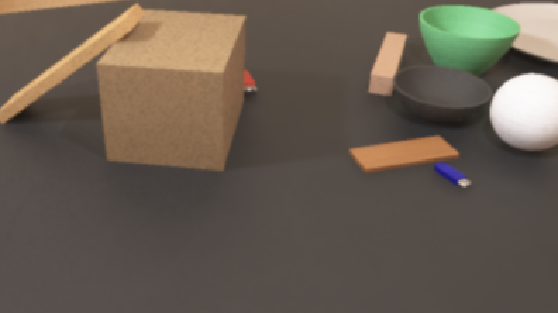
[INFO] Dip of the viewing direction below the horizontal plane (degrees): 33
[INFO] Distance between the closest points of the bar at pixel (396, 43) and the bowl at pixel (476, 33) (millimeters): 22
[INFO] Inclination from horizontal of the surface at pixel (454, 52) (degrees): 66
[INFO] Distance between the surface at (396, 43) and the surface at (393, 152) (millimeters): 218
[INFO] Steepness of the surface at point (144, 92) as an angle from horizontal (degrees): 90
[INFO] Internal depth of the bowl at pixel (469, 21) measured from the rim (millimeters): 53
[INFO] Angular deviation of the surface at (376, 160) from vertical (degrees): 88
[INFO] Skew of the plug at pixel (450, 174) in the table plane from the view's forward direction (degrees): 35
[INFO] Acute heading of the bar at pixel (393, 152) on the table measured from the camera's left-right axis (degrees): 20
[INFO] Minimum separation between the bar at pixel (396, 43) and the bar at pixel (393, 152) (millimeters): 90
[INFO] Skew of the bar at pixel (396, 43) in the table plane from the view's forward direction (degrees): 15
